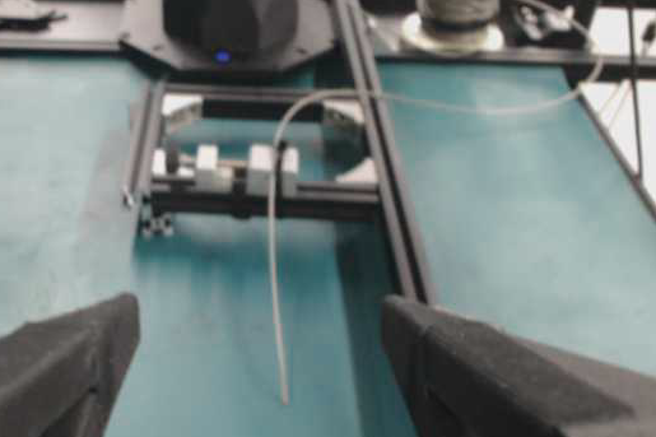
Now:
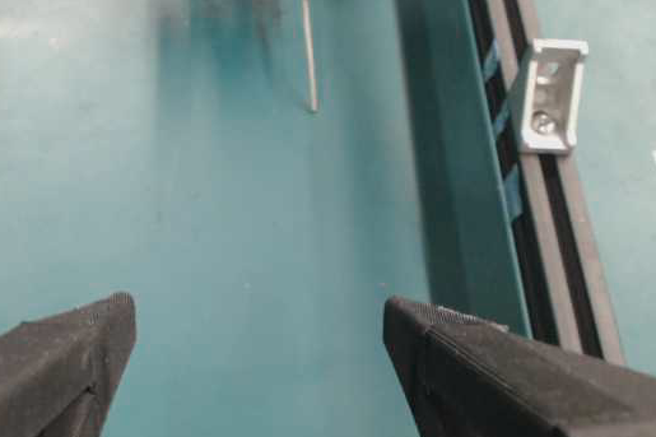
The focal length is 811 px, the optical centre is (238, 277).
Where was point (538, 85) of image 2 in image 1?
hidden
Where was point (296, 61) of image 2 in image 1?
[270, 365]
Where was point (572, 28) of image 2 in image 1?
hidden
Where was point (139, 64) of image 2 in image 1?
[150, 367]
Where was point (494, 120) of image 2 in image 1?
hidden
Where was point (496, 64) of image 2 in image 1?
hidden
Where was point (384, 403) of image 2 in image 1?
out of view
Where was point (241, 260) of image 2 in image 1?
out of view
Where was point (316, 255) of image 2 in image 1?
out of view
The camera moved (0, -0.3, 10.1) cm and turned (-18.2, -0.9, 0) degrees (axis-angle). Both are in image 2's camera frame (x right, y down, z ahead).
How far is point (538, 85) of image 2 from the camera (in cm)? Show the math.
Same point in image 1: hidden, so can't triangulate
Estimated depth ~ 28.8 cm
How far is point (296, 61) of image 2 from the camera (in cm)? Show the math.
Same point in image 1: (270, 365)
Lens distortion: small
Without the rotation = (270, 365) rotated by (18.2, 0.9, 0) degrees = (284, 104)
Shift in y = 104 - 61 = 43 px
Pixels from centre = 104 - 277 = -173 px
Depth = (focal length * move down - pixels from centre * move ahead) / shift = (811 * (-0.3) - (-173) * 10.1) / 43 = (-243.3 - (-1747.3)) / 43 = 1504 / 43 = 35.0 cm
